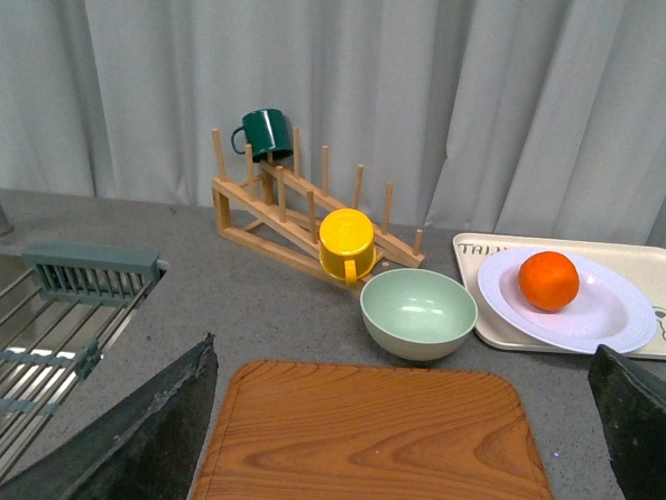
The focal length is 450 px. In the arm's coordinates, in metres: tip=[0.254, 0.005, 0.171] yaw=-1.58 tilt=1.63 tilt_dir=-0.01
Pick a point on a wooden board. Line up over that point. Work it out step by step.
Wooden board: at (371, 448)
Where the gripper would land: below the picture
Gap right in the picture: about 0.010 m
Gap up in the picture: about 0.210 m
Picture right, in the arm's axes = (cos(yaw), sin(yaw)) = (cos(-1.58), sin(-1.58)) = (-0.009, -1.000)
Picture up, in the arm's axes = (-sin(yaw), cos(yaw)) = (1.000, -0.009)
Move = gap right * picture right + gap up * picture up = 0.010 * (-0.009, -1.000) + 0.210 * (1.000, -0.009) = (0.210, -0.012) m
Target = tip + move = (0.254, 0.005) + (0.210, -0.012) = (0.464, -0.007) m
Length of the move = sqrt(0.210^2 + (-0.012)^2) = 0.210 m
Already lined up (within 0.02 m)? 0.210 >= 0.02, so no
